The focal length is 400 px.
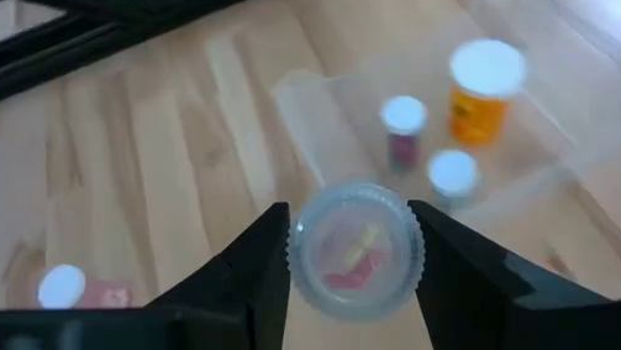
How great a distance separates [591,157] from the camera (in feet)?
0.901

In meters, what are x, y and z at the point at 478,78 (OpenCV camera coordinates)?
(0.102, -0.058, 0.238)

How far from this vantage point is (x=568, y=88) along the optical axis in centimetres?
30.1

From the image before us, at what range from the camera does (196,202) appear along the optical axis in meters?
0.322

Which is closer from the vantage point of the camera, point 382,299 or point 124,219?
point 382,299

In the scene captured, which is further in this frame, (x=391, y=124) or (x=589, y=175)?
(x=589, y=175)

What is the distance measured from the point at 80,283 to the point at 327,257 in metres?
0.222

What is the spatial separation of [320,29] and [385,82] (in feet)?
0.305

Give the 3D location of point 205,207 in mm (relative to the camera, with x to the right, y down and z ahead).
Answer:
(-82, 25, 319)

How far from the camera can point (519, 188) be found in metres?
0.275

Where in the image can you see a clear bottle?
(353,243)

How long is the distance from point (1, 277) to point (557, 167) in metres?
0.432

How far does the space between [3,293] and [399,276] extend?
35.7 centimetres

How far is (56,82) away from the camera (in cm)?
42.5

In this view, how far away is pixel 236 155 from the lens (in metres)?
0.335

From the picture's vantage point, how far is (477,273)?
68 mm

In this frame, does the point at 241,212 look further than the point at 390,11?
No

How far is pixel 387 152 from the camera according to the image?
1.012 ft
